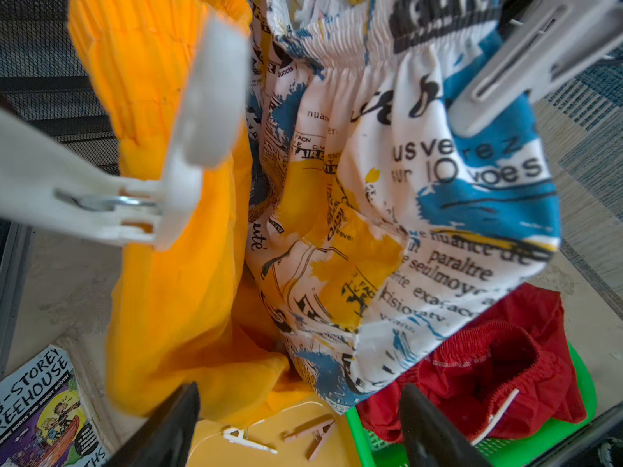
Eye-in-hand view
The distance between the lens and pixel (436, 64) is 9.6 centimetres.
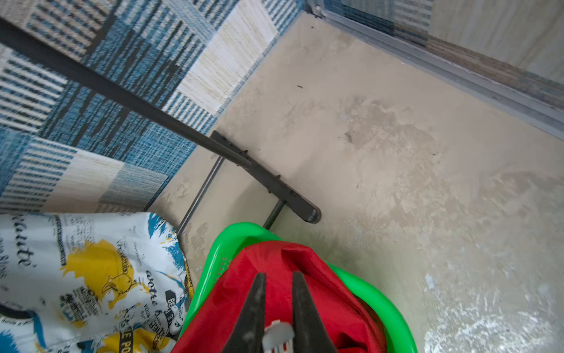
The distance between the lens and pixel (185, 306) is 40.8 centimetres.
